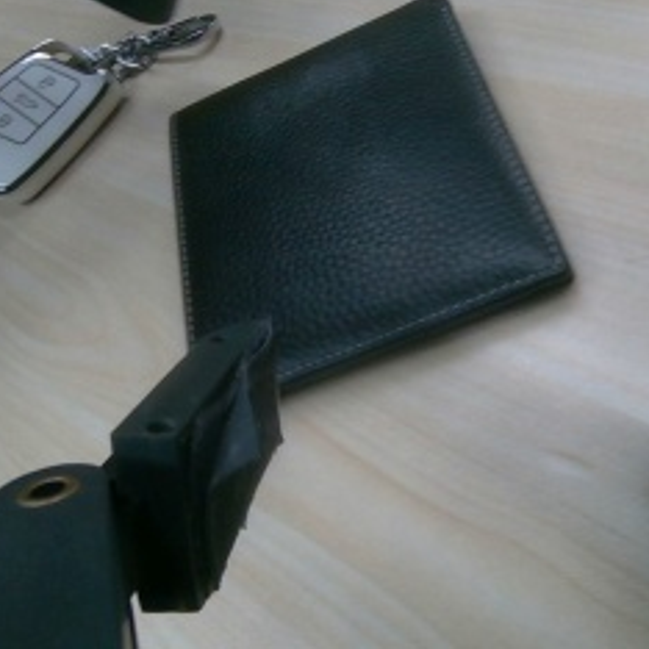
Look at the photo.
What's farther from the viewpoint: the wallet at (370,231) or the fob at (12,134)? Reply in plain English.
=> Between the wallet at (370,231) and the fob at (12,134), the more distant from the lens is the fob.
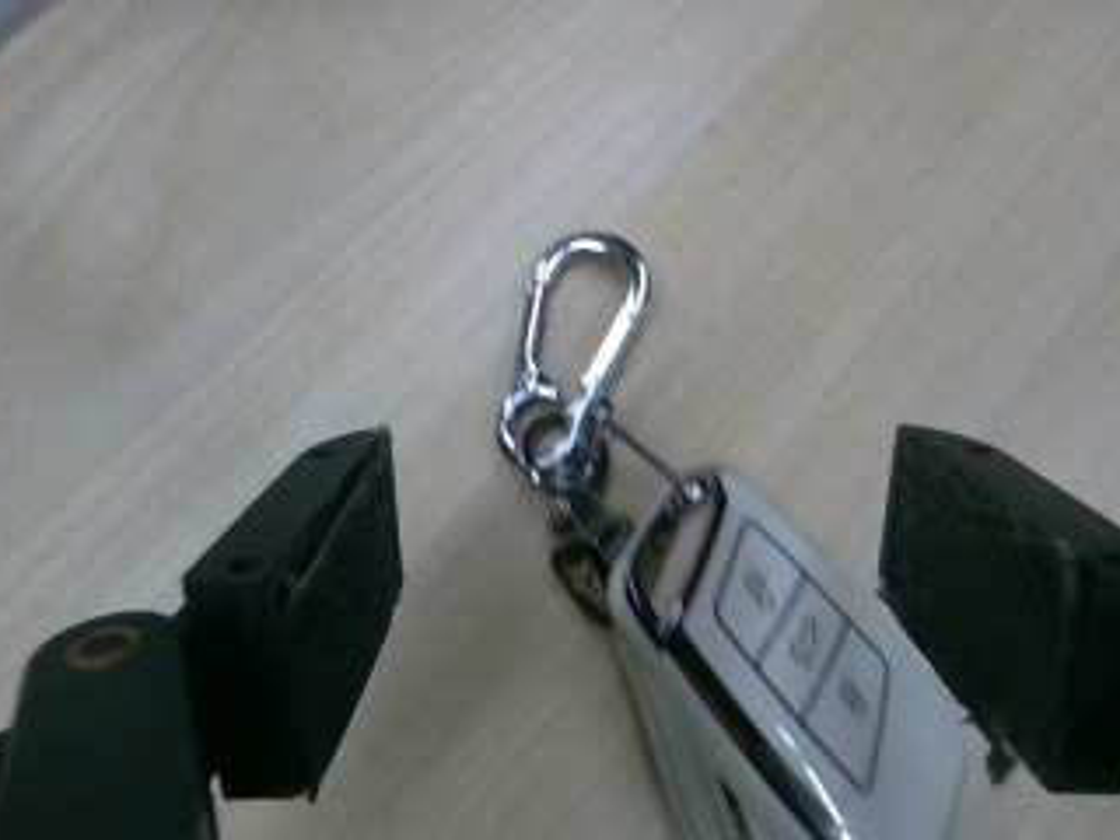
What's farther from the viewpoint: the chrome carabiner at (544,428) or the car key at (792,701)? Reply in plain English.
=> Between the chrome carabiner at (544,428) and the car key at (792,701), the more distant from the lens is the chrome carabiner.
